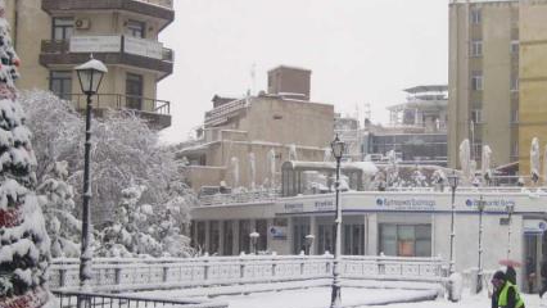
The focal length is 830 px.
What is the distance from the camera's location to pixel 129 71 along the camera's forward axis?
49201 mm

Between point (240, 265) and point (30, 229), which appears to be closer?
point (30, 229)

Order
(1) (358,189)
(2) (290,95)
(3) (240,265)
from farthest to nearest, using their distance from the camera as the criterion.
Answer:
1. (2) (290,95)
2. (1) (358,189)
3. (3) (240,265)

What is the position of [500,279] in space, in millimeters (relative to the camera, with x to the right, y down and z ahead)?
(4104, 2267, 14621)

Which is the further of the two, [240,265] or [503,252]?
[503,252]

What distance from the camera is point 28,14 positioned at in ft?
166

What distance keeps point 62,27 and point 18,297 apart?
141ft

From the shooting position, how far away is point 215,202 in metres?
57.0

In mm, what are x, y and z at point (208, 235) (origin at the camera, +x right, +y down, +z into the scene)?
(-4635, 5876, 59781)

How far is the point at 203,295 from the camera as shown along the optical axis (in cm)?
2576

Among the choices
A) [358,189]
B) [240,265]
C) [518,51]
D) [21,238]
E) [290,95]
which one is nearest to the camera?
[21,238]

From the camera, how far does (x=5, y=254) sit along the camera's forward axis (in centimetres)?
918

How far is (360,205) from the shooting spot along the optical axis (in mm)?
40892

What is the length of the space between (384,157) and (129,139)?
138 feet

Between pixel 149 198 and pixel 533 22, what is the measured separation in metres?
31.1

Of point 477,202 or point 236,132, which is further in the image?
point 236,132

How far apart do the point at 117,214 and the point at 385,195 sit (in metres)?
13.2

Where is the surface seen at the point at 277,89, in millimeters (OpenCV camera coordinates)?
(437, -5756, 74146)

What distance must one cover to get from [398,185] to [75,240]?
62.2 feet

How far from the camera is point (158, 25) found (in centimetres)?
5088

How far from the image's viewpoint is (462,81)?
6275cm

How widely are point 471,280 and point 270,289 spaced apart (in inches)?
336

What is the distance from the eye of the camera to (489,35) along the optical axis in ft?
202
